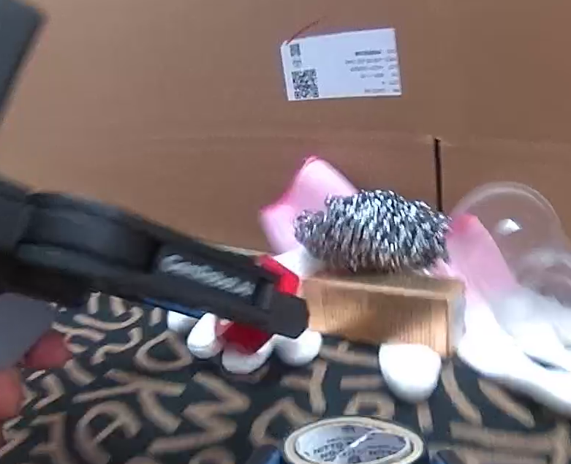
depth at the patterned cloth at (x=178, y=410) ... 0.23 metres.
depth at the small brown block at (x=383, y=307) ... 0.25 metres.
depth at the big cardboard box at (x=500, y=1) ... 0.25 metres.
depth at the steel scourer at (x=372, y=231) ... 0.26 metres.
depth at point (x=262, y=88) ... 0.35 metres.
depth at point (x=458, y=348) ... 0.24 metres.
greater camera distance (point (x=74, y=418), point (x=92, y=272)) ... Point (x=74, y=418).
